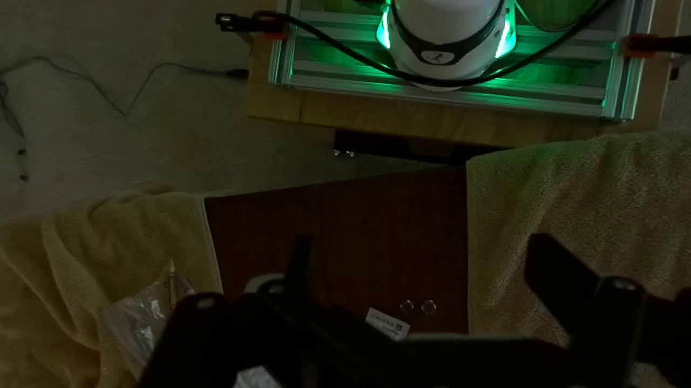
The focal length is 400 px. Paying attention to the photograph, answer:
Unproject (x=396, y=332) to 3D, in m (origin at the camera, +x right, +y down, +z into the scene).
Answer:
(0.071, 0.202, 0.583)

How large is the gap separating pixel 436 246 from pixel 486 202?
0.304ft

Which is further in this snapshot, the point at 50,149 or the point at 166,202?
the point at 50,149

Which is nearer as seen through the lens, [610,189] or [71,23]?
[610,189]

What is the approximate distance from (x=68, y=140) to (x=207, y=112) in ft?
2.109

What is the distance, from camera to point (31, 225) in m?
0.709

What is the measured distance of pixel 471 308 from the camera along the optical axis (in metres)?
0.557

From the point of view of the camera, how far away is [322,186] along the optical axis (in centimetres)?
60.4

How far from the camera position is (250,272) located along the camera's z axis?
24.91 inches

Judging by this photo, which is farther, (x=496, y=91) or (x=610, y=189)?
(x=496, y=91)

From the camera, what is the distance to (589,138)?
54.5cm

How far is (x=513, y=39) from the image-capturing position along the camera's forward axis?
54.4cm

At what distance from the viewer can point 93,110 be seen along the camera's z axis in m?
1.608

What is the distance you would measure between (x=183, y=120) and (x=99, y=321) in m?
1.031

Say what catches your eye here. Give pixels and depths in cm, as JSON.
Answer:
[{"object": "white card", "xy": [387, 323], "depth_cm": 58.6}]

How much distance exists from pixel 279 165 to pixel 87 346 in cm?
87.1

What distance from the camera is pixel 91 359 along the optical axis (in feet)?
2.272

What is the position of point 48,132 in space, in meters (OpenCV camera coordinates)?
(-1.249, -0.265, 1.656)
